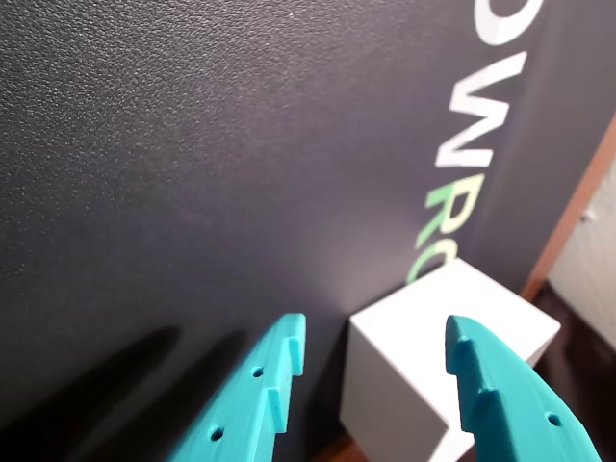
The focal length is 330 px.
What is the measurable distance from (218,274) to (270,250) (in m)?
0.023

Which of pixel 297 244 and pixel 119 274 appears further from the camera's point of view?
pixel 297 244

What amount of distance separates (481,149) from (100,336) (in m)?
0.205

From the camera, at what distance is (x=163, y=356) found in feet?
0.413

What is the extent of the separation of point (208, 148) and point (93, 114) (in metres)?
0.030

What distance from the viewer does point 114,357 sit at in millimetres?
113

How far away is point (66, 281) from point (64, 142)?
3.8cm

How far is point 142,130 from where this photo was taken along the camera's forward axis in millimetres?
86

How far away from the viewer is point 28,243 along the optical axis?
8.3cm

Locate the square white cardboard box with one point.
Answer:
(439,356)

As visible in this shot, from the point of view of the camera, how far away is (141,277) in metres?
0.105

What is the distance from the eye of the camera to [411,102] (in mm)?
140

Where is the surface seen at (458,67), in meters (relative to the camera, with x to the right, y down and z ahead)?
(0.077, -0.080, 0.146)

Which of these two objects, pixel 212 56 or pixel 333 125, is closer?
pixel 212 56

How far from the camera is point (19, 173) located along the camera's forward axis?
76 mm

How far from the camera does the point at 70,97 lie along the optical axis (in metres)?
0.075

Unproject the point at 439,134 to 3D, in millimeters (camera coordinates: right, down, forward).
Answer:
(76, -57, 160)
